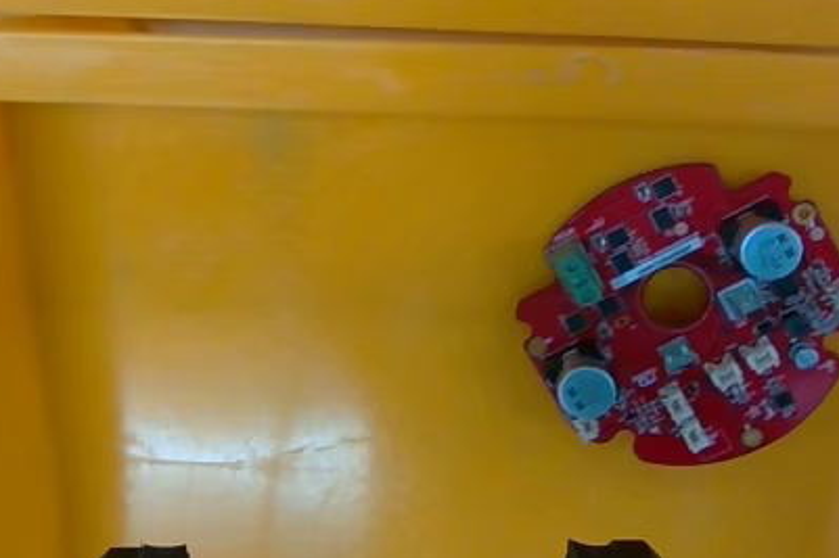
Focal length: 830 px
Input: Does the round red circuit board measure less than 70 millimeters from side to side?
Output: No.
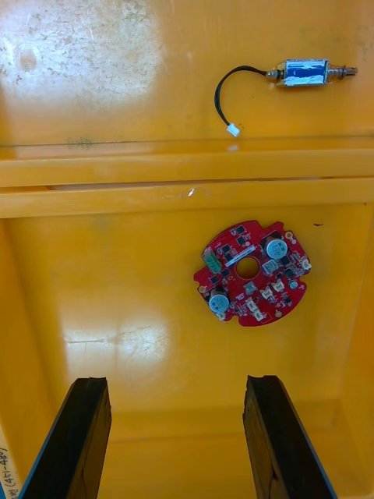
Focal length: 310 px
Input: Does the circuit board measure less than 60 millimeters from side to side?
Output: No.
